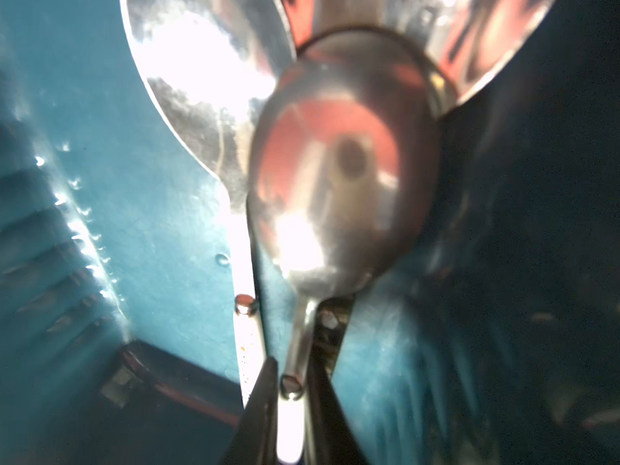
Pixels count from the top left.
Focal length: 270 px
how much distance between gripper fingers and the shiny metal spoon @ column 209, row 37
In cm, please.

approx. 9.6 centimeters

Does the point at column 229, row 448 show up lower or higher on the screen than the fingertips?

lower

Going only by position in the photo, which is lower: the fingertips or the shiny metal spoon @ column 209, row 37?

the fingertips

